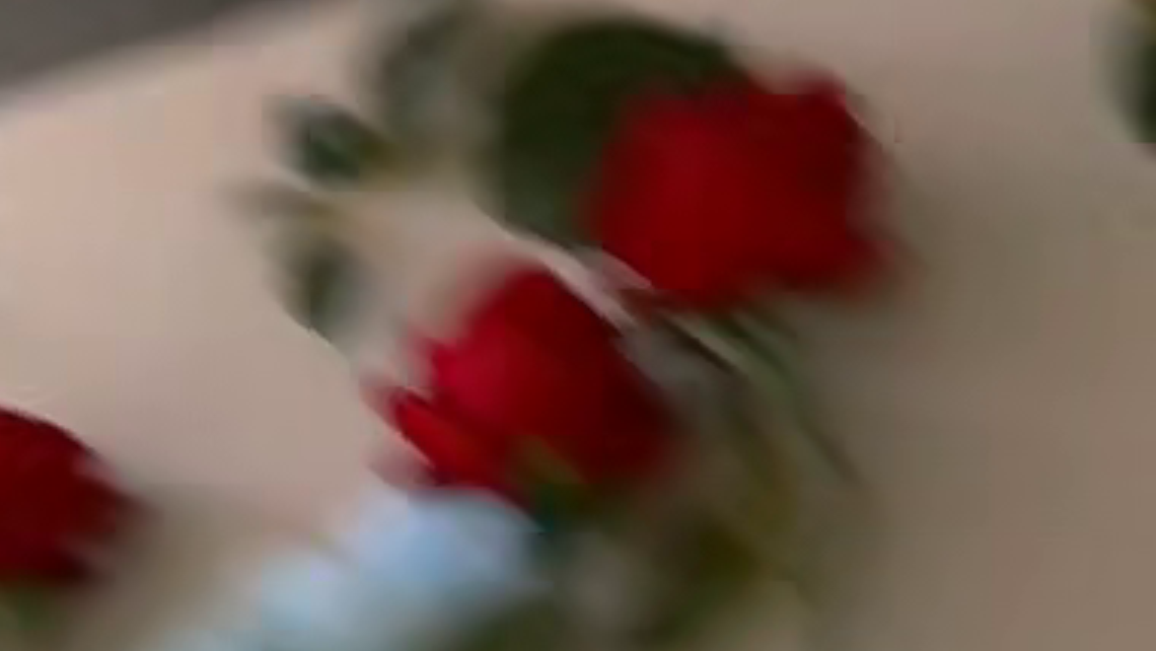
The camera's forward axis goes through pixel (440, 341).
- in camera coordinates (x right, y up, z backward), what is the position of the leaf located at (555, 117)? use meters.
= (0.039, 0.076, -0.407)
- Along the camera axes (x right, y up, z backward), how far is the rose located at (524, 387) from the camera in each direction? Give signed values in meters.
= (0.023, -0.013, -0.328)
